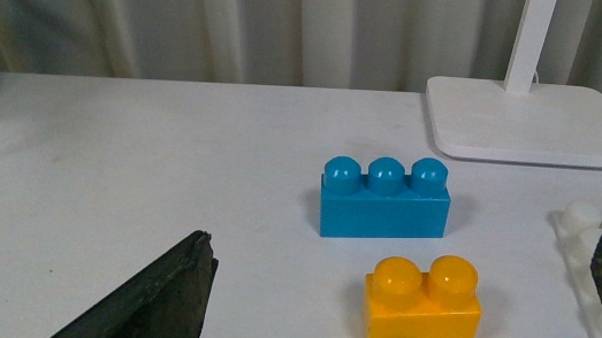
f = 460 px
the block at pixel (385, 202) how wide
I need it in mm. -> Probably around 61 mm.
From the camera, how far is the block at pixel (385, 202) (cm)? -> The depth is 32.9 cm.
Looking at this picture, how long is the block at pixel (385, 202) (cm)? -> It comes to about 9.3 cm.
